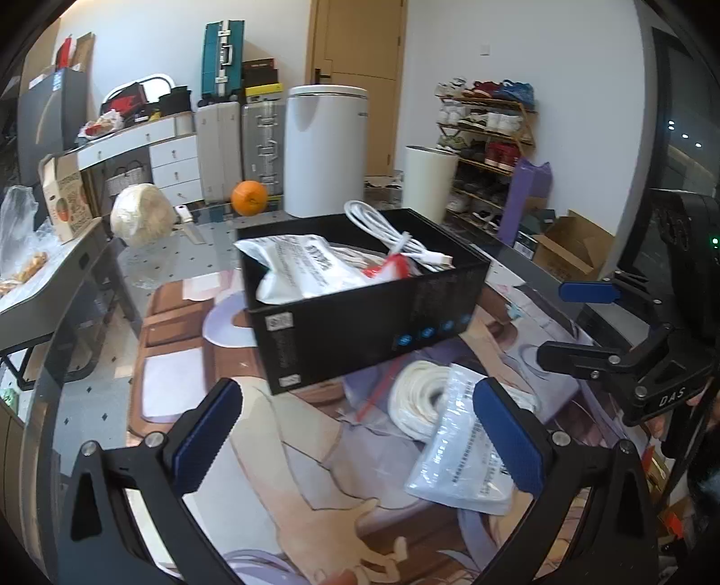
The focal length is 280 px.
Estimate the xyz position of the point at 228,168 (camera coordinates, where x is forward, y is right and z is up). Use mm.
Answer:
(1567, -874, 885)

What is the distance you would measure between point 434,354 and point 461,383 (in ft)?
0.220

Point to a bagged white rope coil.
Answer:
(405, 399)

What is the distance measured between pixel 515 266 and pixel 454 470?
1.086 ft

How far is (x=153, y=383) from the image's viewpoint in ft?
0.539

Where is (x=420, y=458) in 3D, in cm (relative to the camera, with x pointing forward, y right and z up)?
(13.1, 3.4, -8.7)

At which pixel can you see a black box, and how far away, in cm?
[360, 315], 16.4 cm

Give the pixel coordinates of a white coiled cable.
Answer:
(396, 234)

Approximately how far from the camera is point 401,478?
5.28 inches

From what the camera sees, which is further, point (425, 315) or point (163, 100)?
point (163, 100)

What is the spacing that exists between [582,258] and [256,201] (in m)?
1.424

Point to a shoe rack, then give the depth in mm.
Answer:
(491, 140), 1341 mm

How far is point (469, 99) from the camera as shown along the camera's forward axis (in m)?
1.275

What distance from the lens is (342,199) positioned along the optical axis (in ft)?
1.436

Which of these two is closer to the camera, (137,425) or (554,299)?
(137,425)

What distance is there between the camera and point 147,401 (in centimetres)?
15.0

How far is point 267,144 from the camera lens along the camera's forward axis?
157.7 centimetres

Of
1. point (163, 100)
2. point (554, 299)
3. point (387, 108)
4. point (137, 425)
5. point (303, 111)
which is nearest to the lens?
point (137, 425)

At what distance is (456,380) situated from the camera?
0.495 ft

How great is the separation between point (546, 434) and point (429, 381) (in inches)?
4.42

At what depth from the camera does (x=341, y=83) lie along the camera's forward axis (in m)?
1.867
